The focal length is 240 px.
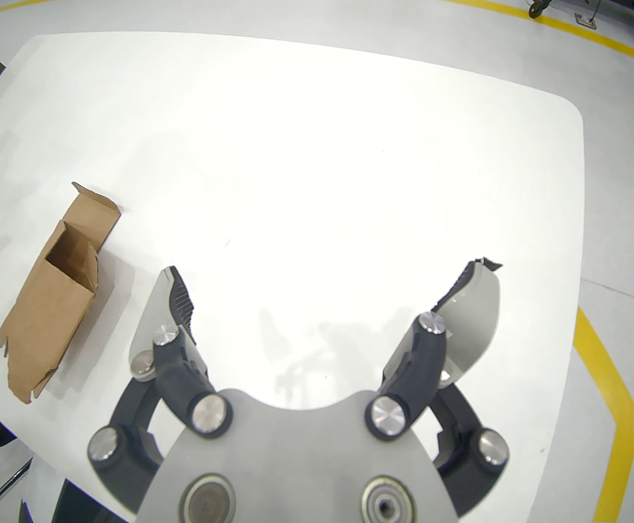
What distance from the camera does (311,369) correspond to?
0.739 feet

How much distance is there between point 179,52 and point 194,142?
0.178m

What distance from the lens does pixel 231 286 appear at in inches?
9.98

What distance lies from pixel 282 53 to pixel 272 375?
404mm

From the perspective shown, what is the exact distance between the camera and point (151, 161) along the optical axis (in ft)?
0.995

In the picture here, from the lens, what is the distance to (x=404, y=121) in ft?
0.886

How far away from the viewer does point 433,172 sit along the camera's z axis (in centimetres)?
25.2

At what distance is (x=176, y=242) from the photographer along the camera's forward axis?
27.3 cm

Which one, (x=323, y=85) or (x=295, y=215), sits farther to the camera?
(x=323, y=85)

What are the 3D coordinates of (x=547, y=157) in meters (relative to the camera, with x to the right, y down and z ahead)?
(0.274, -0.109, 0.239)

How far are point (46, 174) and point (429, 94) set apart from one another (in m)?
0.529

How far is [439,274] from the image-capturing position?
22.9 centimetres

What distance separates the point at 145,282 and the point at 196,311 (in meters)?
0.071

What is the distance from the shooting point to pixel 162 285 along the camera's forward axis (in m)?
0.104

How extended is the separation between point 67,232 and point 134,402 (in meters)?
0.335

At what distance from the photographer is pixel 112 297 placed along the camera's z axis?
0.267 meters

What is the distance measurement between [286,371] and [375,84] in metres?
0.347

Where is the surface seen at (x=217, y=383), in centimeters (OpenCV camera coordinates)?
(-8.4, 12.6, 23.3)

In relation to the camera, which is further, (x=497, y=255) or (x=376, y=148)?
(x=376, y=148)

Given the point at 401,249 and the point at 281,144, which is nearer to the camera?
the point at 401,249

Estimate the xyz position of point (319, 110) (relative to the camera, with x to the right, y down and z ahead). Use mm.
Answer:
(21, -178, 288)
